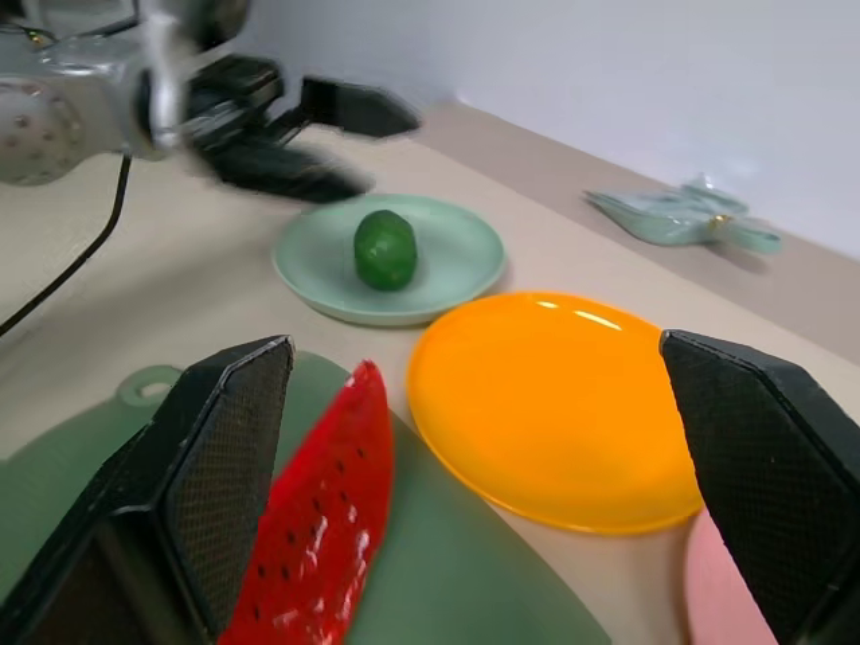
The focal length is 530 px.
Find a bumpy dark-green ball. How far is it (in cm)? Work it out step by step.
Position in the image: (387, 250)
Edge pixels: (386, 210), (386, 290)
Span in the image = 290 - 210 = 80 px
Actual span ≈ 6.7 cm
Distance from the camera = focal length × actual span / span in the image = 530 × 6.7 / 80 = 44.4 cm
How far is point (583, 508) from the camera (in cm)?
26.9
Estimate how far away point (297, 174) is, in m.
0.269
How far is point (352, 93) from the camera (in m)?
0.332
